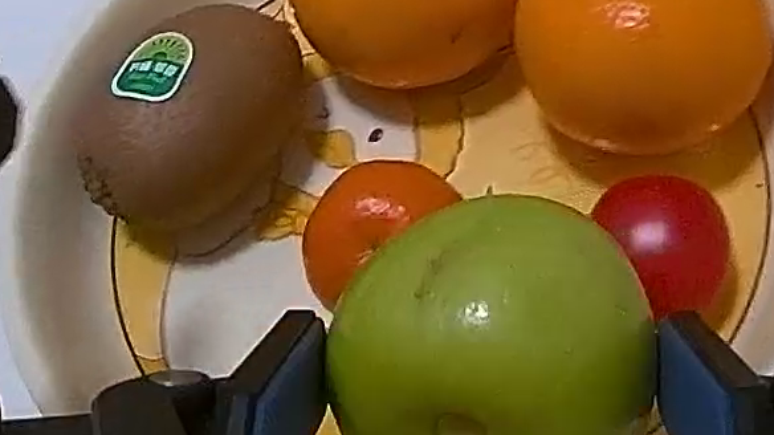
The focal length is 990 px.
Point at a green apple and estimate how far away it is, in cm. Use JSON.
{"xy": [495, 337], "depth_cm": 11.9}
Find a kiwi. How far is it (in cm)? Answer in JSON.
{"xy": [192, 116], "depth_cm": 21.4}
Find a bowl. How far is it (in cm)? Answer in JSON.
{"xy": [97, 301], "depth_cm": 21.9}
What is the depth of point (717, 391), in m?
0.105
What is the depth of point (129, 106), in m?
0.215
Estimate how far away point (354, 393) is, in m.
0.125
